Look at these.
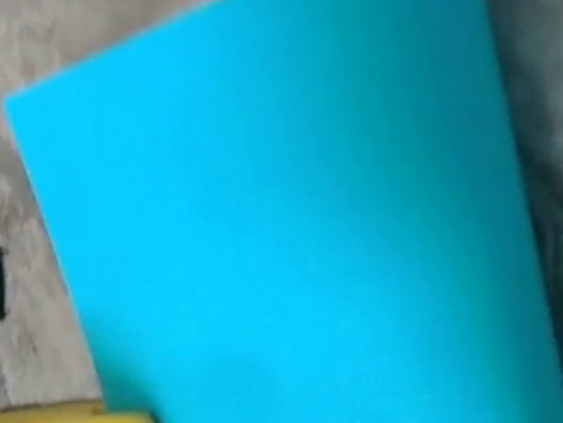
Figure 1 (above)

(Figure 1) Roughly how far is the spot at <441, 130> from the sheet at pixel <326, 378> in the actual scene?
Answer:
4.8 cm
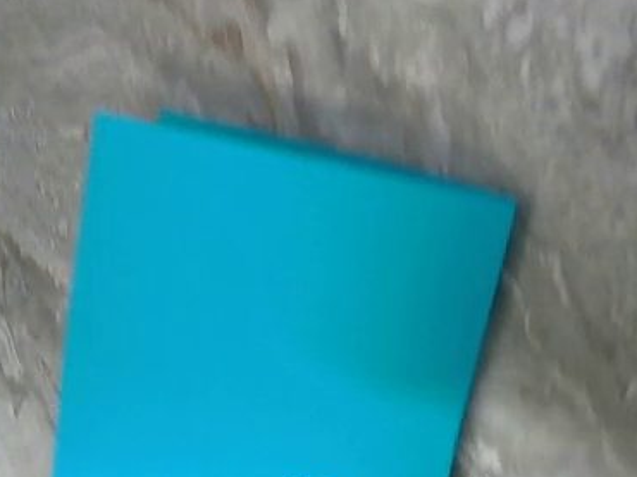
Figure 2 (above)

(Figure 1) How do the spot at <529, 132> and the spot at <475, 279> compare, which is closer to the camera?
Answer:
The spot at <475, 279>
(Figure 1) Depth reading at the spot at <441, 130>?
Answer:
14.1 cm
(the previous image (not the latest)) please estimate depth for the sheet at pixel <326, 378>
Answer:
15.0 cm
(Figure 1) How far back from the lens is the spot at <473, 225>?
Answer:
14.0 cm
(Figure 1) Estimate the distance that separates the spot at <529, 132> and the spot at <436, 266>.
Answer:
4.1 cm
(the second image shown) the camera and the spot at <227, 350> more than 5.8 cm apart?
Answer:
Yes
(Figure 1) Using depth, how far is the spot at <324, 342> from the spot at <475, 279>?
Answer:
2.9 cm
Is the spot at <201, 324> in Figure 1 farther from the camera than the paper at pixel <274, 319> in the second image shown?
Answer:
Yes
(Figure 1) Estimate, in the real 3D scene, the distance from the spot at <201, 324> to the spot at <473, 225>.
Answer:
5.8 cm
